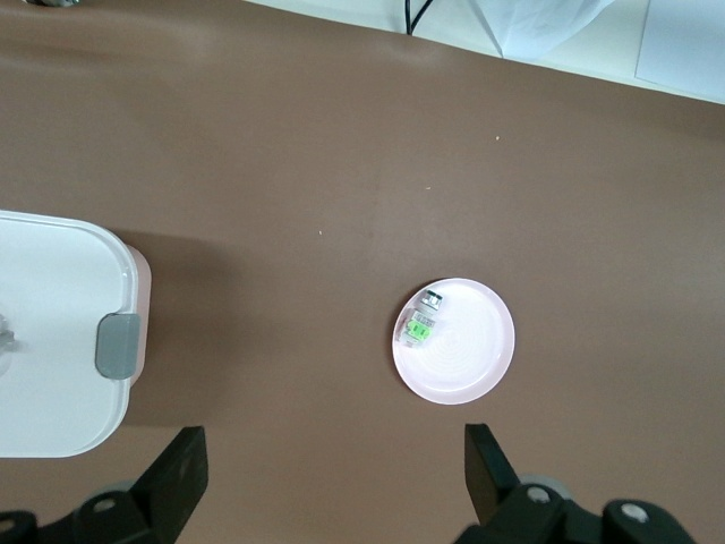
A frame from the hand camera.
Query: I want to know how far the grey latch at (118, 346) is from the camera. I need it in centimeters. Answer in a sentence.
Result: The depth is 43.4 cm.
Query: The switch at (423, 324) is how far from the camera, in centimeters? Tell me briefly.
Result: Looks like 61.2 cm.
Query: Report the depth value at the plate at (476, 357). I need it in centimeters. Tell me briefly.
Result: Depth: 65.7 cm.
